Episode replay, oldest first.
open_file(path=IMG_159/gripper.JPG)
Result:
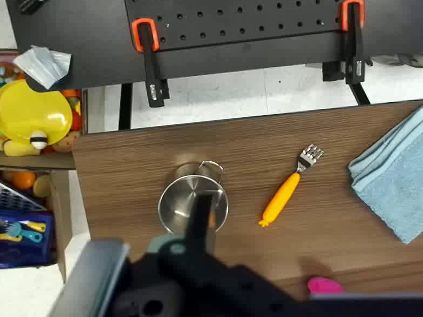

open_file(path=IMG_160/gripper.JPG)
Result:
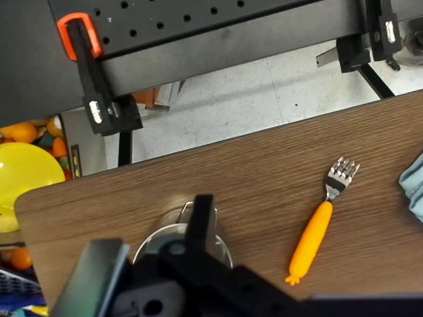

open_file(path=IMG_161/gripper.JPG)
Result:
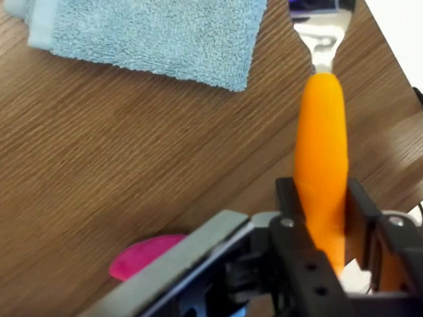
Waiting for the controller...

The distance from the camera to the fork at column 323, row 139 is 15.7 cm.
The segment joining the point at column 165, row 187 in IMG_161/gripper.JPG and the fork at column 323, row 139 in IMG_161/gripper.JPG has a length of 21.4 cm.
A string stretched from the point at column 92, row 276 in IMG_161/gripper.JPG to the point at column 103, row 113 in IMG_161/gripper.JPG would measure 14.7 cm.
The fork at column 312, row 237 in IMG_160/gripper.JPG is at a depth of 42.9 cm.
